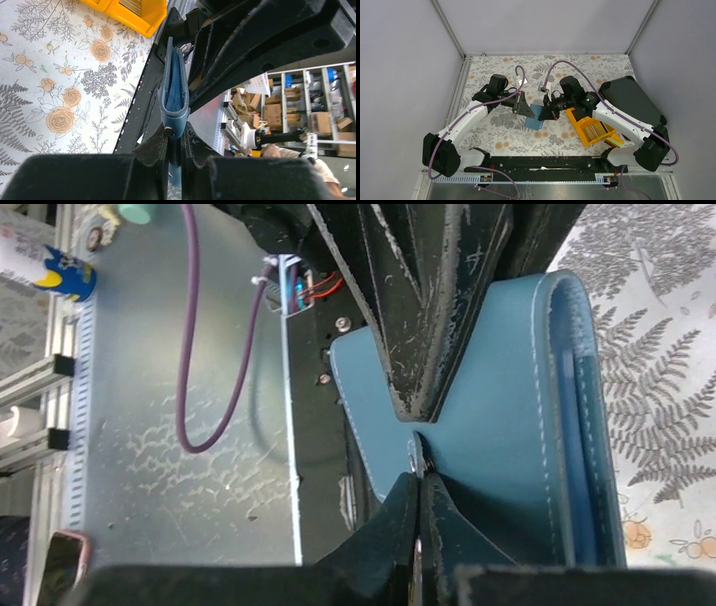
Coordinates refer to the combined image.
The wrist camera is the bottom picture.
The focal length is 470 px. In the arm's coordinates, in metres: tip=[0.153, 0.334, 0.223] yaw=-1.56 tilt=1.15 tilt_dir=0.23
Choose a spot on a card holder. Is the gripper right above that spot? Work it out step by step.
Card holder: pixel (506, 418)
Where the gripper would land: (558, 508)
Offset right in the picture ≈ 0.036 m (measured parallel to the ground, though from here the point appears left of the landing spot)
Offset up in the picture ≈ 0.011 m
Picture right, in the arm's axes = (cos(yaw), sin(yaw)) = (cos(-1.56), sin(-1.56)) = (0.011, -1.000)
Picture up, in the arm's axes = (-sin(yaw), cos(yaw)) = (1.000, 0.011)
Move = offset right · picture right + offset up · picture up = 0.036 · (0.011, -1.000) + 0.011 · (1.000, 0.011) = (0.011, -0.036) m
New position = tip + move = (0.153, 0.334) + (0.011, -0.036) = (0.164, 0.298) m
Length of the move = √(0.011² + (-0.036)²) = 0.038 m
Lined up (within 0.02 m)? 0.038 ≥ 0.02, so no
